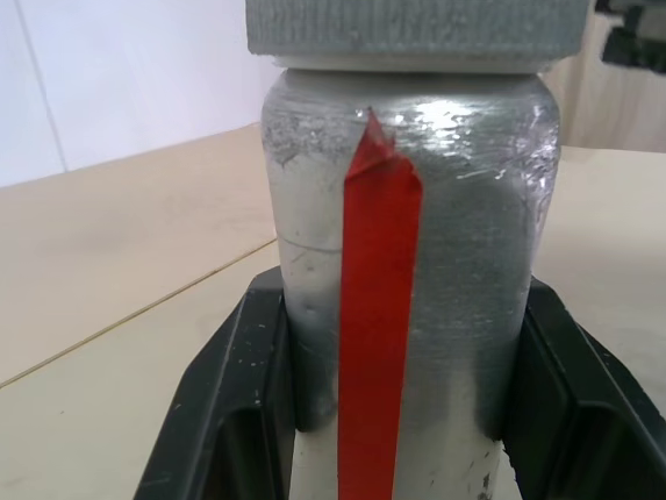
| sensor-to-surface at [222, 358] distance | 2.6 inches. |
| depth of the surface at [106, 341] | 10.1 inches. |
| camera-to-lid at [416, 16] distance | 2.1 inches. |
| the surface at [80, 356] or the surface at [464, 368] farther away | The surface at [80, 356]. |
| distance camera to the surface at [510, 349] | 2.8 inches. |
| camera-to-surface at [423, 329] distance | 2.5 inches. |
